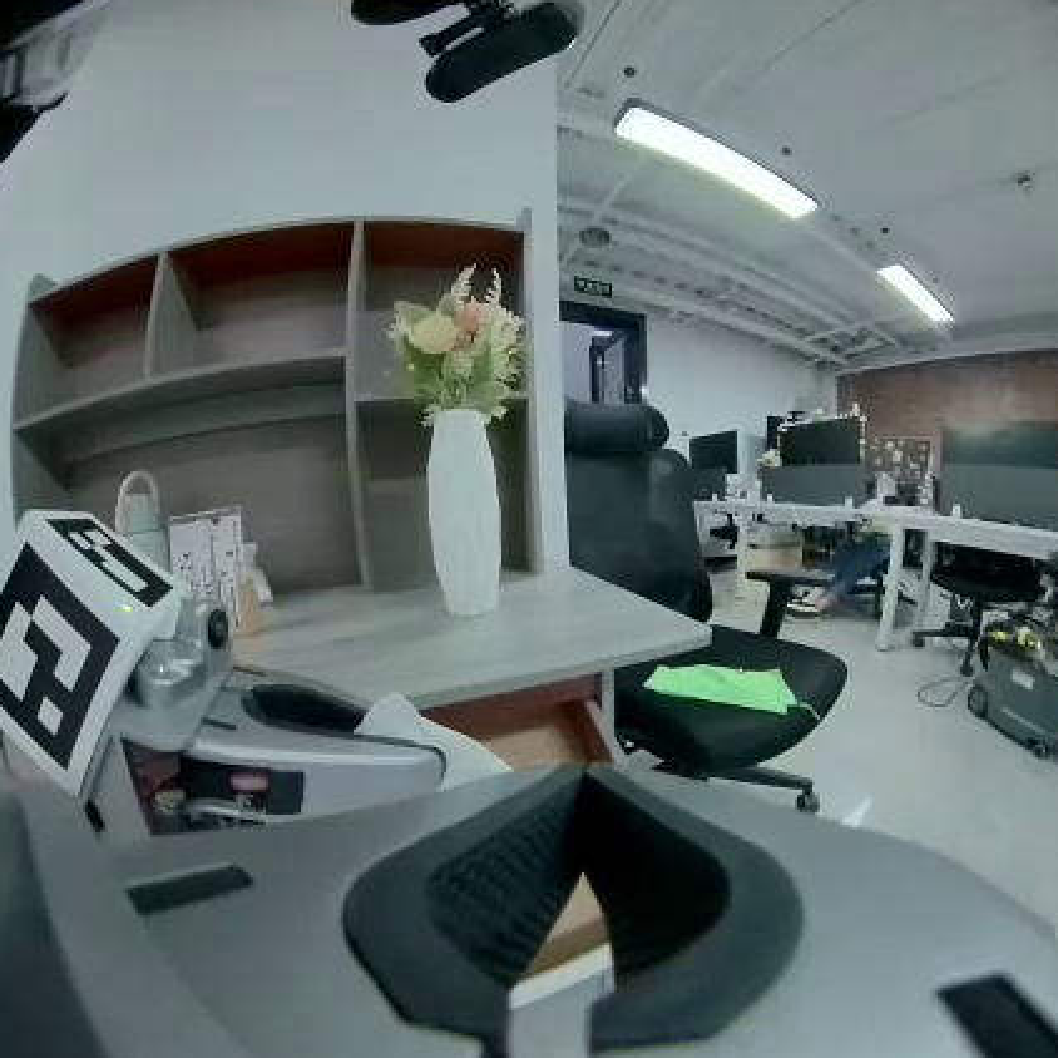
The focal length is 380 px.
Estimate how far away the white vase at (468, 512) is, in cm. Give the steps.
True size: about 7.1 cm
Endpoints: (429, 512), (500, 512)
Size in the image = 500 - 429 = 71 px
Depth = focal length * true size / size in the image = 380 * 7.1 / 71 = 38.0 cm
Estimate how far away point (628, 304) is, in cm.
329.5
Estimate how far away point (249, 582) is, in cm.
34.5
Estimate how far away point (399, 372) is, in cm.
34.0
